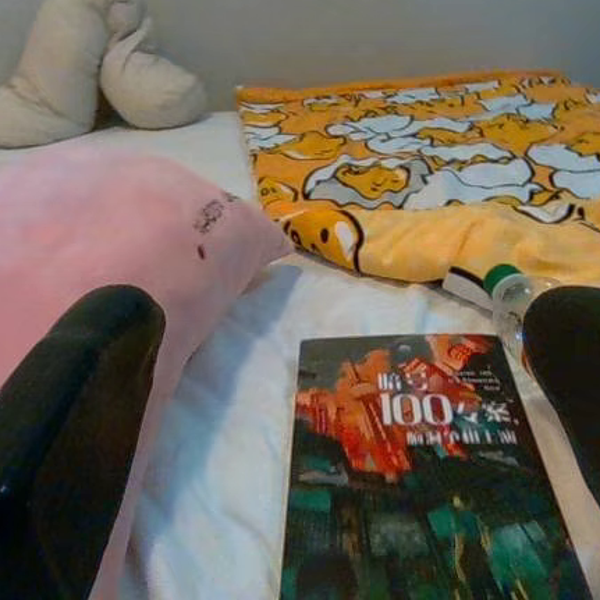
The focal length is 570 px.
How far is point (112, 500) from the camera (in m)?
0.078
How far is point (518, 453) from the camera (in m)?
0.310
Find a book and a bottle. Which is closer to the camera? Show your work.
Book: pixel (428, 490), depth ≈ 29.7 cm
Bottle: pixel (511, 297), depth ≈ 40.3 cm
Depths: 29.7 < 40.3
Answer: book
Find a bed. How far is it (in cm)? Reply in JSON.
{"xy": [220, 490], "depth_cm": 31.6}
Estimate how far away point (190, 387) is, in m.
0.391
